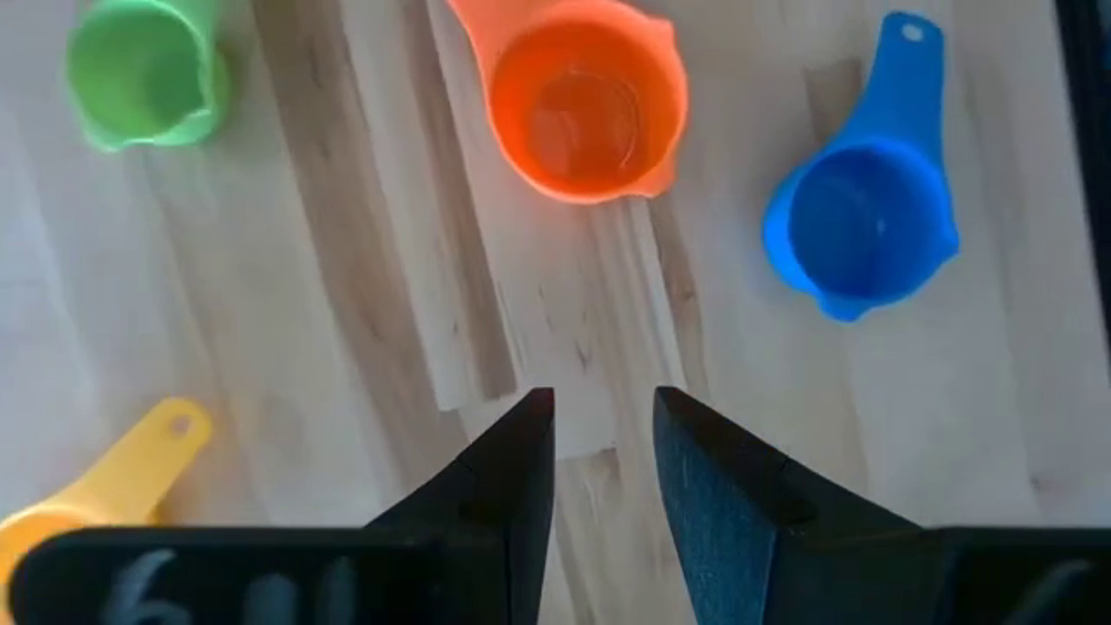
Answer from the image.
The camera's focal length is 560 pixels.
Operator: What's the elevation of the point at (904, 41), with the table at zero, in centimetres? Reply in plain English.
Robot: It's 3.4cm up.
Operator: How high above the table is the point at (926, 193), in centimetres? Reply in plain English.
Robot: Its height is 4.1cm.
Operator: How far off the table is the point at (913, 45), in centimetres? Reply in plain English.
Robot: Its height is 3.5cm.
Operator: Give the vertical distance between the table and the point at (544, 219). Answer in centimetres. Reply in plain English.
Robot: Its height is 0.0cm.
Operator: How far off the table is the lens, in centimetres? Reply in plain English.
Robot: The camera is at 29.8cm.
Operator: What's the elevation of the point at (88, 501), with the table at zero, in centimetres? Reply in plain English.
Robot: Its height is 4.2cm.
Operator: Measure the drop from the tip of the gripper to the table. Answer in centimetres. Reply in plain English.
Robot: The drop is 19.0cm.
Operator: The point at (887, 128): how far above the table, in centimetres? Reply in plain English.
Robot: It's 4.4cm up.
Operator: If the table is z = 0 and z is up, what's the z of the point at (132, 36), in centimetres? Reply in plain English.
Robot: Its height is 2.2cm.
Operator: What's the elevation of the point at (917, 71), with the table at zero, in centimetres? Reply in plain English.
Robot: Its height is 3.8cm.
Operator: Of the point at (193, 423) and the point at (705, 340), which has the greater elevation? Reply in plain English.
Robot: It's the point at (193, 423).
